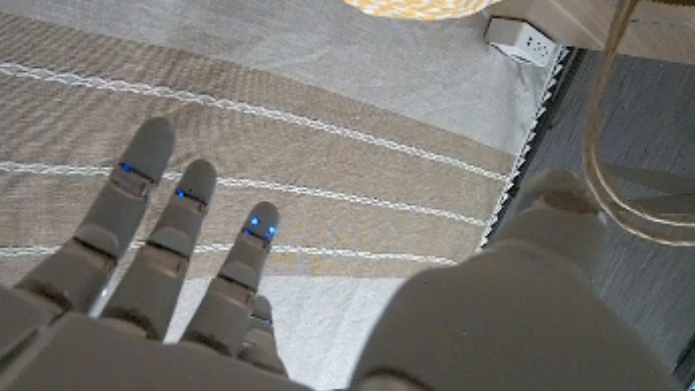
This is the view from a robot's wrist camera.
I'd like the distance from the camera to point <313, 222>. I need it in centimeters. Digits only. Answer: 83.7
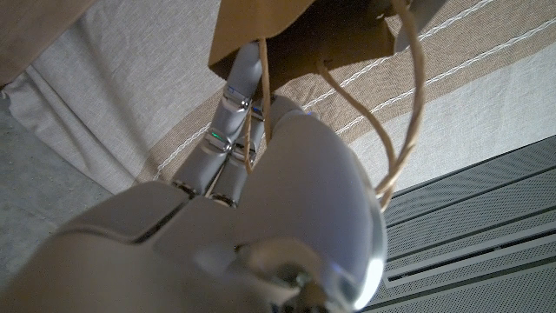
I'd like the distance from the camera to point <366, 95>. I need it in centimeters. Digits only. Answer: 50.8
